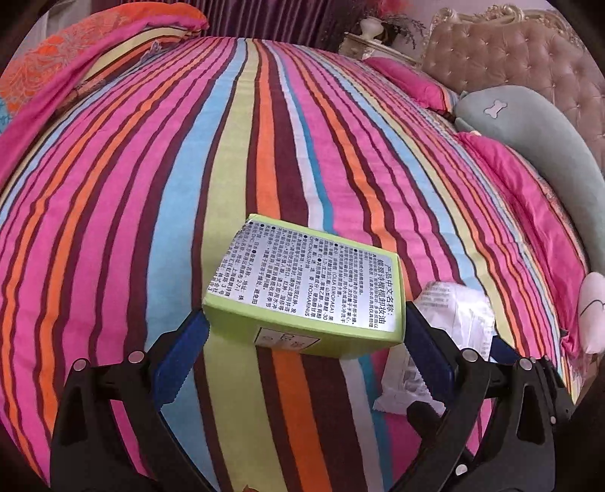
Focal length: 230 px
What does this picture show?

A black gripper with blue pads holds a green and white box covered in printed text above a bed with a colourful striped cover.

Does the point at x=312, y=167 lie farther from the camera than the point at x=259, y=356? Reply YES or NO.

YES

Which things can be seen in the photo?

A gripper, a green and white box, a white plastic packet, a striped bedspread, pillows, a grey cushion, a tufted headboard and a purple curtain.

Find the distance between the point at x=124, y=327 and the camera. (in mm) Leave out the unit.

103

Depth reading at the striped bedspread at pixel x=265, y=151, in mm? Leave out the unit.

215

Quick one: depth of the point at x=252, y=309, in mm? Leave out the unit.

86

